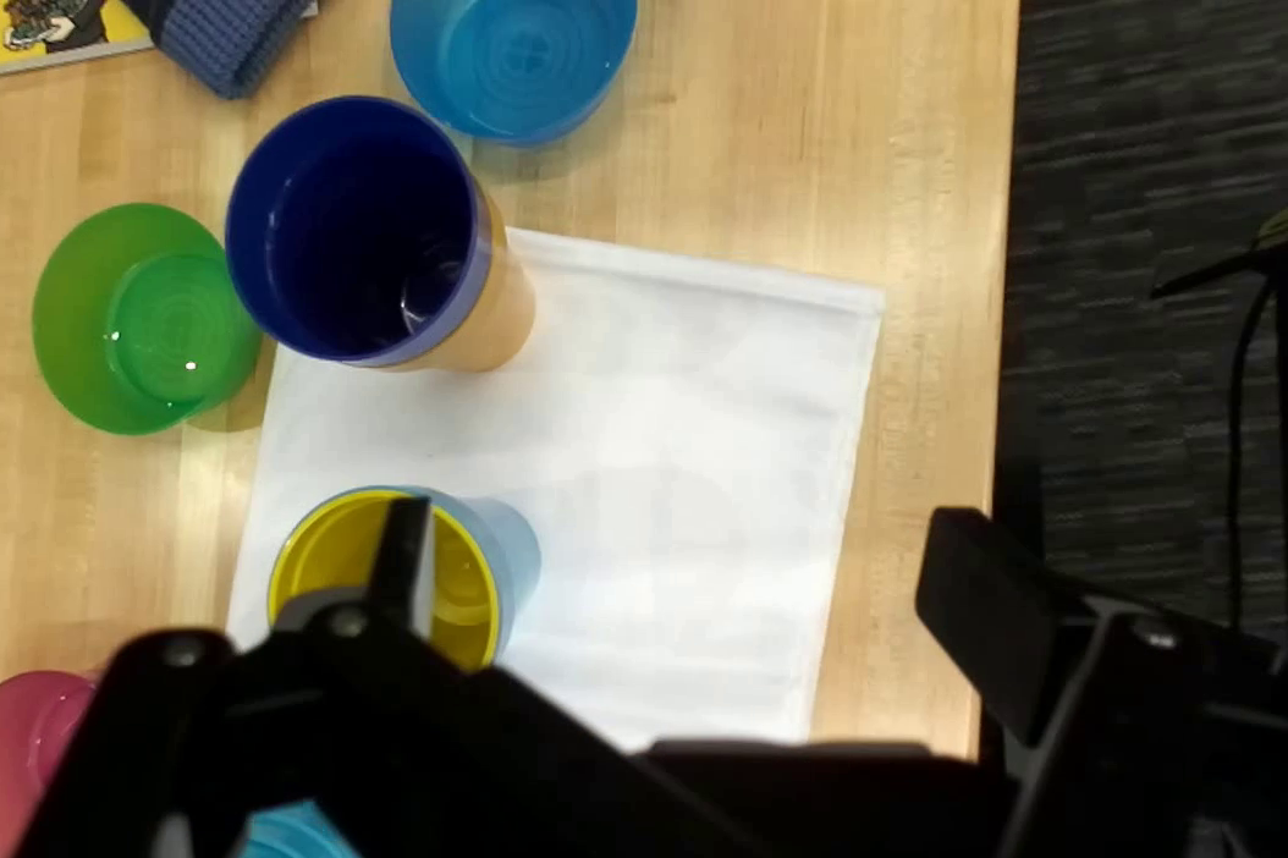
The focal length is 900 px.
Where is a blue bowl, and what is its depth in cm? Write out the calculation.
Location: (518, 69)
Opposite edges: (398, 73), (617, 73)
Size in pixels = 617 - 398 = 219 px
True size: about 11.0 cm
Depth = focal length * true size / size in pixels = 900 * 11.0 / 219 = 45.2 cm
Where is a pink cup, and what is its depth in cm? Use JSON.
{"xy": [7, 764], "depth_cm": 50.2}
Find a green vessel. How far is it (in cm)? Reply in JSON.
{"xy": [146, 320], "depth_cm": 51.4}
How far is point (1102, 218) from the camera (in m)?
1.320
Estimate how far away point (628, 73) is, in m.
0.461
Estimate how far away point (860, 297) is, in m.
0.432
